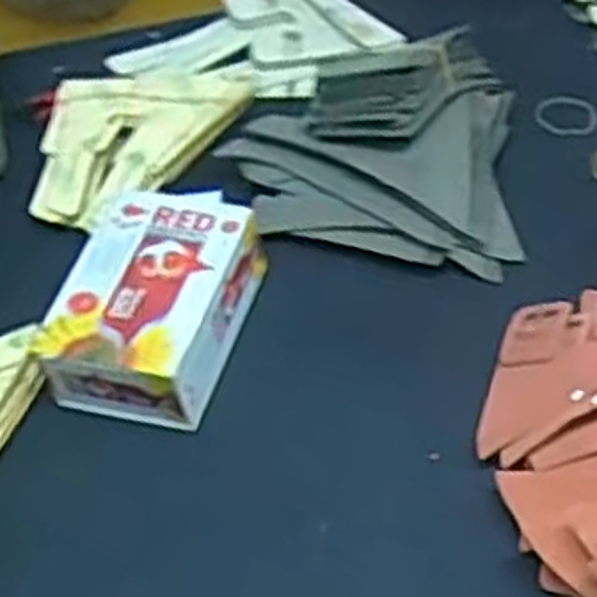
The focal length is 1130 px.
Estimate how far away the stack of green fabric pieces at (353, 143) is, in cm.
88.1
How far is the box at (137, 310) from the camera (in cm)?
81.7
